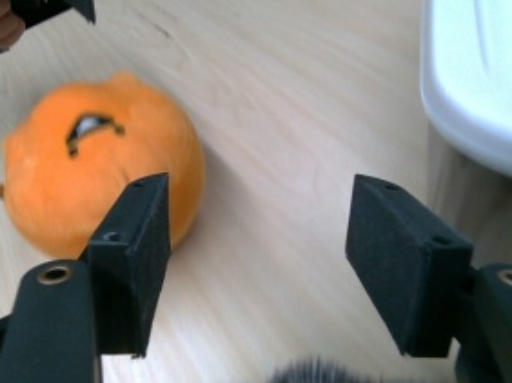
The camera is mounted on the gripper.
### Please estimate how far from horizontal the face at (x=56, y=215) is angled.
47 degrees.

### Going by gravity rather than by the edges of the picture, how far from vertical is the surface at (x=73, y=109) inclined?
87 degrees.

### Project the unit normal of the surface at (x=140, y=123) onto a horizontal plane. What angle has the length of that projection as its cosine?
57 degrees.

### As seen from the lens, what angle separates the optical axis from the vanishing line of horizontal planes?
52 degrees.

